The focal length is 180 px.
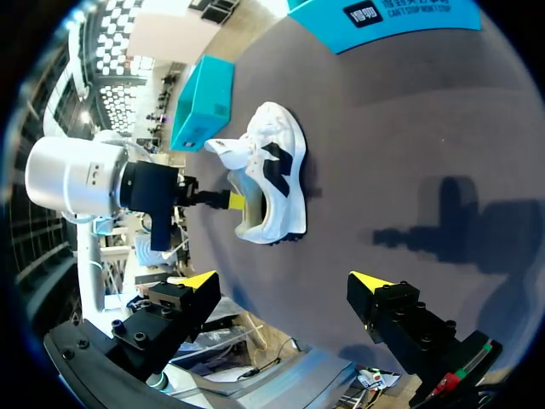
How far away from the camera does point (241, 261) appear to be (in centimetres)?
51.8

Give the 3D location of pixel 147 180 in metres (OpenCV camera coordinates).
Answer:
(-0.167, -0.036, 0.170)

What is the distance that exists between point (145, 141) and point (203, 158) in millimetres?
8166

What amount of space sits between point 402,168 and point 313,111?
199 millimetres

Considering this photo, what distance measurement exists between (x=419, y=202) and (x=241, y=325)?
2798 millimetres

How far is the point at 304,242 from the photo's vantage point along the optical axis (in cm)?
34.4

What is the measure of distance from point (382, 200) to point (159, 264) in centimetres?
372.0

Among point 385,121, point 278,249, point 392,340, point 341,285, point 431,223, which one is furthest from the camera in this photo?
point 278,249

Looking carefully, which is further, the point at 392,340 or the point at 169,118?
the point at 169,118

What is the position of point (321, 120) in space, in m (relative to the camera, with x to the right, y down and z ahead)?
(0.069, -0.165, 0.300)

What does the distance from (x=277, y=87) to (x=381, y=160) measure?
0.317 m

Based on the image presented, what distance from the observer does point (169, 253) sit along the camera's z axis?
2443 millimetres

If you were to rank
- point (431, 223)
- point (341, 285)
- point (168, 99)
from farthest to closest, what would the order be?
point (168, 99), point (341, 285), point (431, 223)

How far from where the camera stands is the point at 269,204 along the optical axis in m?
0.283

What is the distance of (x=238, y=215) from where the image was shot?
0.513 m

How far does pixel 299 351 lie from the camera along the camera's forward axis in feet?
2.954

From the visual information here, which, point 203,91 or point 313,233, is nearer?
point 313,233

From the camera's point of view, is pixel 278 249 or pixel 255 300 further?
pixel 255 300

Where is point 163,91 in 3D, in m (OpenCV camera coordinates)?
(-5.554, -5.388, 5.437)

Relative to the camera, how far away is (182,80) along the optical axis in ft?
15.170

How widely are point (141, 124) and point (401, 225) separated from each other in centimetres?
905.9

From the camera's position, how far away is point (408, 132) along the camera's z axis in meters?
0.196

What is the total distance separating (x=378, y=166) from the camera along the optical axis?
0.776 feet
